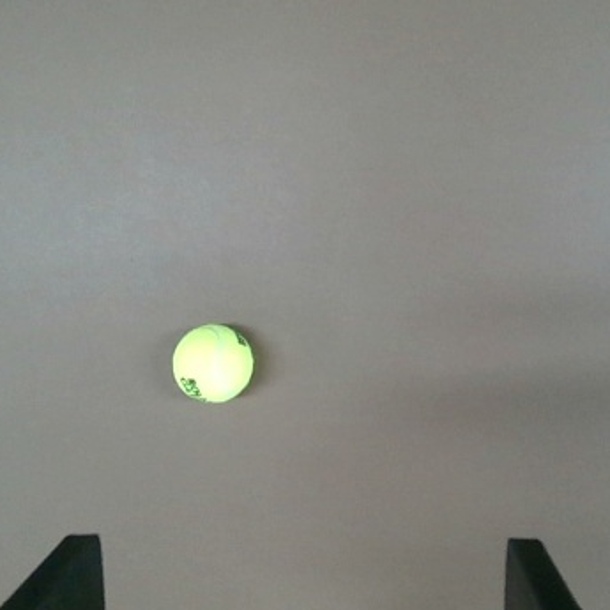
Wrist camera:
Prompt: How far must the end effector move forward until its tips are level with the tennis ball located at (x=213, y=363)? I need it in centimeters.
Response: 41.5 cm

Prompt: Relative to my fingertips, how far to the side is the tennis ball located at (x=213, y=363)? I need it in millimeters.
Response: 103 mm left

